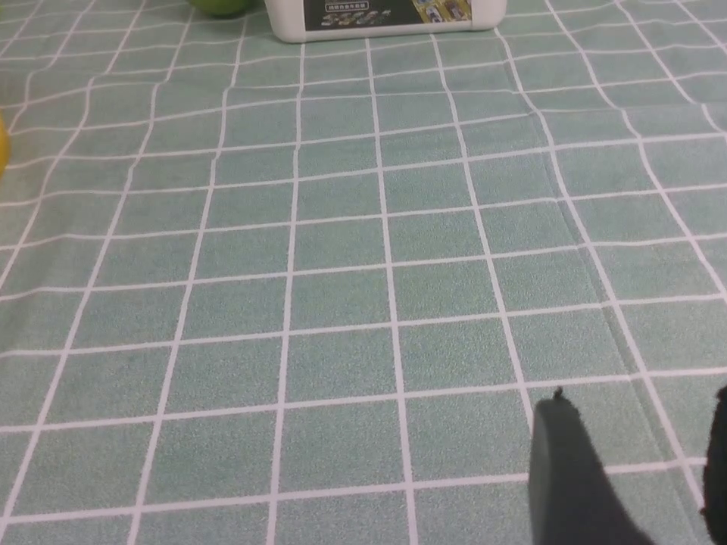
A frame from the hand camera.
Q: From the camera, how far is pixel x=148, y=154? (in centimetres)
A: 42
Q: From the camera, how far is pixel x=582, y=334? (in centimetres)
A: 28
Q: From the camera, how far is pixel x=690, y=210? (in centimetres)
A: 32
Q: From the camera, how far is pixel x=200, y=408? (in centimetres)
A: 27
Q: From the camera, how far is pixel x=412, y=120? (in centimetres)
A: 41
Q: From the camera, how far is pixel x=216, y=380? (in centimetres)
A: 28
